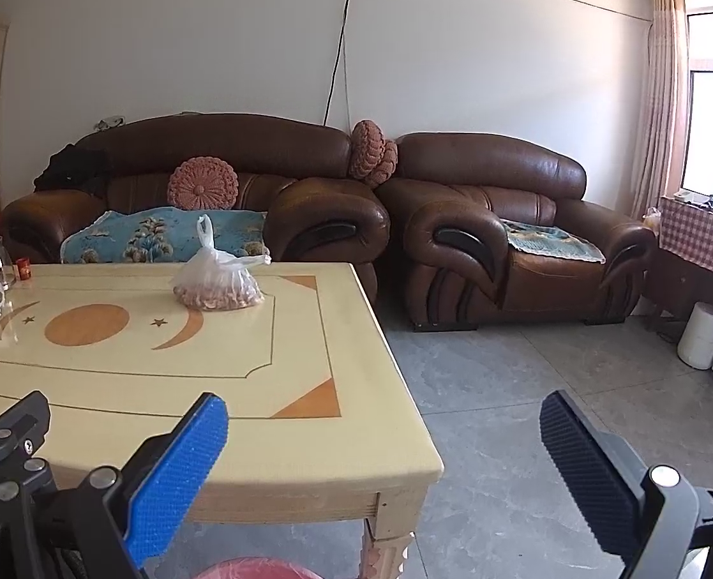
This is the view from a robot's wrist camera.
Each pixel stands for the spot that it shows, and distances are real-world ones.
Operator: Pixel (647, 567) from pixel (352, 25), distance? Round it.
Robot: Roughly 2.5 meters.
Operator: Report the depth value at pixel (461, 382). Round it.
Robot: Roughly 1.4 meters.
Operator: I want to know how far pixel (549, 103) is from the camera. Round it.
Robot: Roughly 2.3 meters.
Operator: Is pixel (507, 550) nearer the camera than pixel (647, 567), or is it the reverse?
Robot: Pixel (647, 567).
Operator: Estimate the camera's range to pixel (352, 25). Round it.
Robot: Roughly 2.0 meters.
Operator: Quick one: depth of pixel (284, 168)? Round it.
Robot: Roughly 2.0 meters.
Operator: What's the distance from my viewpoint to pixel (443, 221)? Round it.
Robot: Roughly 1.6 meters.
